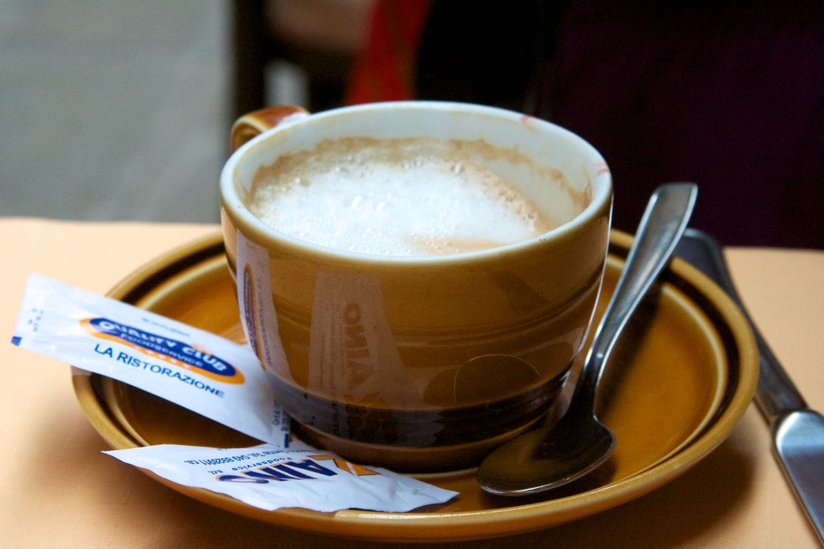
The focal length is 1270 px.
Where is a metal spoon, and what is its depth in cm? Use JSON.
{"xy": [579, 420], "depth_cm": 31.0}
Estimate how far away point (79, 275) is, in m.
0.396
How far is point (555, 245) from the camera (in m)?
0.275
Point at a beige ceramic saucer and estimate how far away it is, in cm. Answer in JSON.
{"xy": [636, 405], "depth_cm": 32.1}
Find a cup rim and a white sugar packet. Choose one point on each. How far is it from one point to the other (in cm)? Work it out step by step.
Cup rim: pixel (474, 255), depth ≈ 26.7 cm
White sugar packet: pixel (284, 477), depth ≈ 26.9 cm
Offset across the image ≈ 6.2 cm
Depth offset = 26.9 - 26.7 = 0.2 cm
Total distance = sqrt(offset across the image^2 + depth offset^2) = sqrt(6.2^2 + 0.2^2) = 6.2 cm
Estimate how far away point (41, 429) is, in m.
0.318
